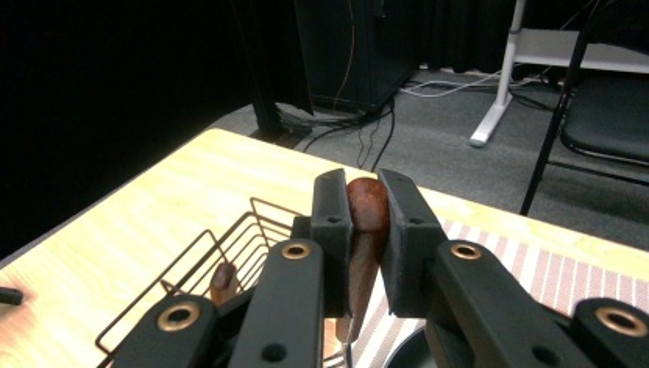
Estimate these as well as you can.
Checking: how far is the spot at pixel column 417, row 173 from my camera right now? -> The range from the camera to the spot at pixel column 417, row 173 is 1438 millimetres.
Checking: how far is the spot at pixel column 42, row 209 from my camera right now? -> The range from the camera to the spot at pixel column 42, row 209 is 1150 millimetres.
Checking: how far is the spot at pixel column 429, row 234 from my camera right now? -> The range from the camera to the spot at pixel column 429, row 234 is 76 millimetres.
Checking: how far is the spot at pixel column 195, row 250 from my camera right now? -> The range from the camera to the spot at pixel column 195, row 250 is 481 millimetres.
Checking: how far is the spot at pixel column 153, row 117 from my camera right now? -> The range from the camera to the spot at pixel column 153, row 117 is 1330 millimetres.
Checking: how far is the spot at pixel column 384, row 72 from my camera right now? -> The range from the camera to the spot at pixel column 384, row 72 is 1701 millimetres.
